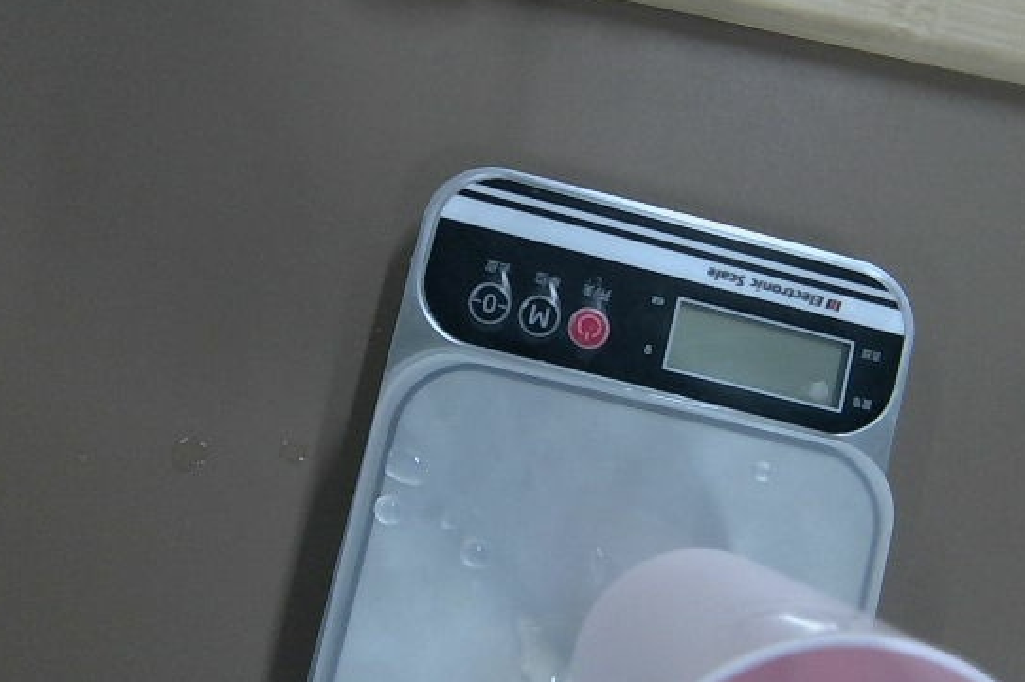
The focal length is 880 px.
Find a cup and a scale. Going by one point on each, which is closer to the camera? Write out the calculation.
Cup: pixel (717, 669), depth ≈ 18.3 cm
Scale: pixel (624, 381), depth ≈ 24.9 cm
Comparison: 18.3 < 24.9
Closer: cup
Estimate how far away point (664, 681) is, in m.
0.18
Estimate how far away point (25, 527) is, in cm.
25.4
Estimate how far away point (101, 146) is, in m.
0.26
